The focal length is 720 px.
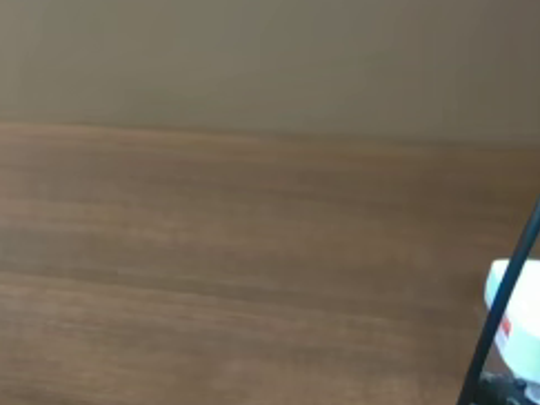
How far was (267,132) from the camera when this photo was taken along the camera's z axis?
25.66 inches

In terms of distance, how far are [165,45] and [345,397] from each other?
34.9 cm

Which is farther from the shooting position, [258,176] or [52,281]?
[258,176]

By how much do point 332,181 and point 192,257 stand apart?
0.153m

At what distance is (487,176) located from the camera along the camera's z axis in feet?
1.989

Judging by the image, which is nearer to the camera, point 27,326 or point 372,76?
point 27,326

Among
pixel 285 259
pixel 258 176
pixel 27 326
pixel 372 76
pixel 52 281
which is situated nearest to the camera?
pixel 27 326

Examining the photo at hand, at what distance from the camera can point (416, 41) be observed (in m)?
0.614

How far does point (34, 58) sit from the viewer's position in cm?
61.2

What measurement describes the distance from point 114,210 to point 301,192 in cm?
14.1

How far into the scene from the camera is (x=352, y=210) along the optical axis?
1.778ft

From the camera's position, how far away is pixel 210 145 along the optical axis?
0.621 m

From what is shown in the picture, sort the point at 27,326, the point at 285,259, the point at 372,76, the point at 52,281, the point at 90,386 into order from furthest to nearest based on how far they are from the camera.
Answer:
the point at 372,76 > the point at 285,259 > the point at 52,281 > the point at 27,326 > the point at 90,386

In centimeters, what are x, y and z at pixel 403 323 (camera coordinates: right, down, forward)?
(7.1, 6.6, 43.3)

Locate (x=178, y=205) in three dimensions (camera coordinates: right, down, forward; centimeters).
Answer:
(-6.7, 0.2, 52.8)

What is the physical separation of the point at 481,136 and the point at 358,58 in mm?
126

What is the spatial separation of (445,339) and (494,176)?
219mm

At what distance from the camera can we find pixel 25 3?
0.586m

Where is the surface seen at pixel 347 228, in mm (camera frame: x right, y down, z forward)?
(50, 17, 519)

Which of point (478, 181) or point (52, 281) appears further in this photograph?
point (478, 181)

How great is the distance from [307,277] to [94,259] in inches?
5.27

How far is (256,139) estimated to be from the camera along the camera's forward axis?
25.23 inches

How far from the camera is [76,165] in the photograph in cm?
56.9
